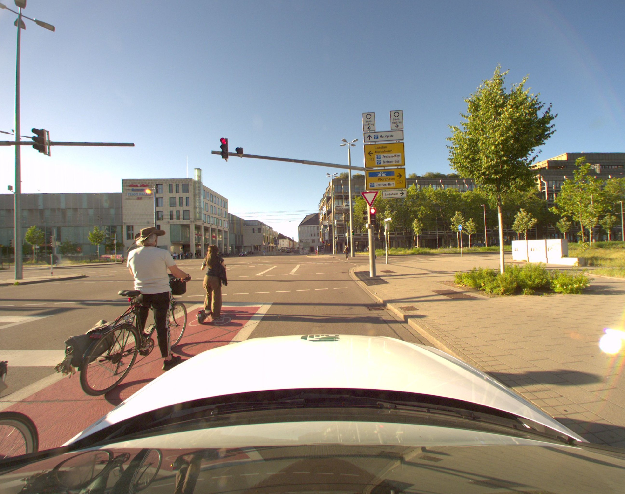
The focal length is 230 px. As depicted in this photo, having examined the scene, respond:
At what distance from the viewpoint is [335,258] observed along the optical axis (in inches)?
1058

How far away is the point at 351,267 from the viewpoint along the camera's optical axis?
16.0 metres

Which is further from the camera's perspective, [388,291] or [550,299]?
[388,291]

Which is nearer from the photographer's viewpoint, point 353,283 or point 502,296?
point 502,296

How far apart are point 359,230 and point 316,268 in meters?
53.4

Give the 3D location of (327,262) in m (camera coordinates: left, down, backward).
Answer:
(-1.01, 1.55, -21.83)

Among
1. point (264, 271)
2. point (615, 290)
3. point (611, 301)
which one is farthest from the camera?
point (264, 271)

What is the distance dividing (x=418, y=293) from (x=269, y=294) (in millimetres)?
4577

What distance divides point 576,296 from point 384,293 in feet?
14.5

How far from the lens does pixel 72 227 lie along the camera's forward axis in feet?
194

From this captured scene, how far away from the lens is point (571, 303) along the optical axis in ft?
16.2

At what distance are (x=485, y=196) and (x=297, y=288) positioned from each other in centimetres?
695

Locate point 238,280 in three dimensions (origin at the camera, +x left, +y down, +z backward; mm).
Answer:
(3680, 1597, -10983)

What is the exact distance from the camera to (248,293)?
786 cm

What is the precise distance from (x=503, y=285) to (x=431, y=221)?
179 ft

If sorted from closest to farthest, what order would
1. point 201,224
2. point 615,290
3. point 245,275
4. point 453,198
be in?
point 615,290 → point 245,275 → point 453,198 → point 201,224

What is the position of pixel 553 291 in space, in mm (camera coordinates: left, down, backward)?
(-6242, 1187, -6163)

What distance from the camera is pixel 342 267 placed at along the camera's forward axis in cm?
1652

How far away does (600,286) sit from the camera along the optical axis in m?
6.32

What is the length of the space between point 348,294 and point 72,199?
272ft

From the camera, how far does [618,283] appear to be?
6.65 metres

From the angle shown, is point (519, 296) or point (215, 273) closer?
point (215, 273)

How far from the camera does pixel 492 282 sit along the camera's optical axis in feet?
21.1
